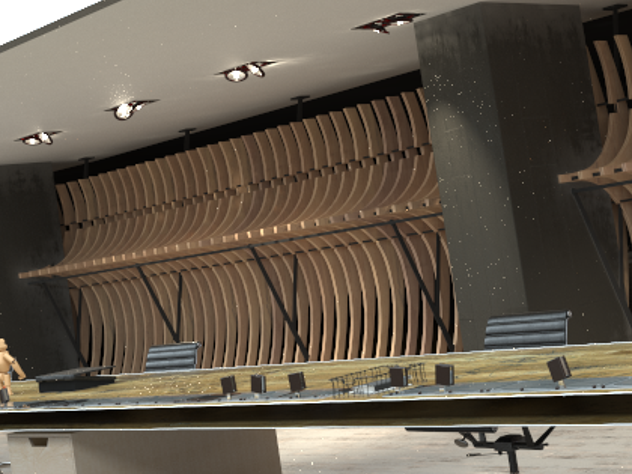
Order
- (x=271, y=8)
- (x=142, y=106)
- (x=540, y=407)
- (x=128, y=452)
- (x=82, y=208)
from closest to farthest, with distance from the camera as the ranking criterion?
(x=540, y=407) < (x=128, y=452) < (x=271, y=8) < (x=142, y=106) < (x=82, y=208)

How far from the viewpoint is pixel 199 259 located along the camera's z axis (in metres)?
13.5

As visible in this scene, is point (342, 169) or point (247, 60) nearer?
point (247, 60)

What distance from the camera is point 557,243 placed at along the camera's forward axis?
9186 millimetres

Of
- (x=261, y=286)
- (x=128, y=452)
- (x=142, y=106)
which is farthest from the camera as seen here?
(x=261, y=286)

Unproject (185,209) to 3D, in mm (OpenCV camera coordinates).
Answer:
(-1354, -285, 13908)

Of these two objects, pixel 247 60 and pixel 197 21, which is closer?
pixel 197 21

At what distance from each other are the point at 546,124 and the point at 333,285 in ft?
12.2

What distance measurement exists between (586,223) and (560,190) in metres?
0.34

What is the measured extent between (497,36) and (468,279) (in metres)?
1.68

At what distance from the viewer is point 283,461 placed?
844 centimetres

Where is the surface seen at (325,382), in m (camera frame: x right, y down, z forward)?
(0.04, 0.55, 5.08)

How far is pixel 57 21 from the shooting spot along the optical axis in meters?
6.42

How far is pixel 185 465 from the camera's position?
6.22 metres

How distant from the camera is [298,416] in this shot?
487 cm

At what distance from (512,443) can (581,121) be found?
14.6 feet

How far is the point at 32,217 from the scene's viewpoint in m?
15.0

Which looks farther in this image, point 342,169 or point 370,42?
point 342,169

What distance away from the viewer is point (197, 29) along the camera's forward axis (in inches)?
333

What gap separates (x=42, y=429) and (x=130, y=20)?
2.93m

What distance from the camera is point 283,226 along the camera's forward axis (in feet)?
38.2

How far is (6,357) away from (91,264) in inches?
272

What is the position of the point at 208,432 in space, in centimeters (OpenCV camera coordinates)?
(-50, 91, 632)
